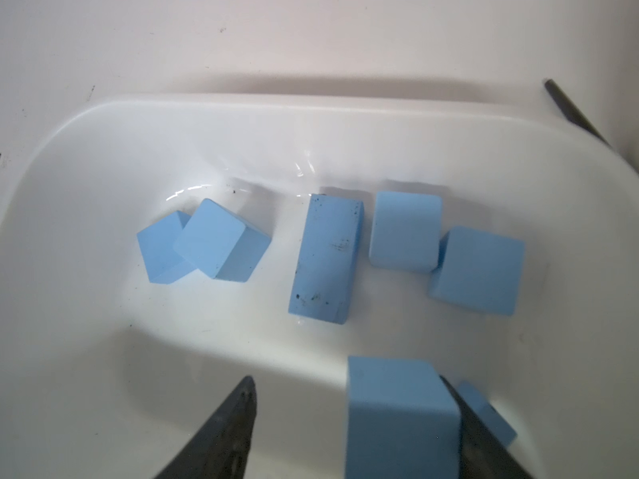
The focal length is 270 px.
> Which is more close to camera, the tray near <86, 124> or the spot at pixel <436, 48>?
The nearer one is the tray near <86, 124>.
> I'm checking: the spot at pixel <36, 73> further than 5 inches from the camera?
Yes.
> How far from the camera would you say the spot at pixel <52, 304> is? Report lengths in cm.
I'd say 14.1 centimeters.
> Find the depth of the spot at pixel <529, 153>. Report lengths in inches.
3.3 inches.
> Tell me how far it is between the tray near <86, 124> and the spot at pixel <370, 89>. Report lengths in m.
About 0.148 meters, straight-line.
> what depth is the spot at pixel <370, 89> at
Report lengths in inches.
Maybe 6.7 inches.
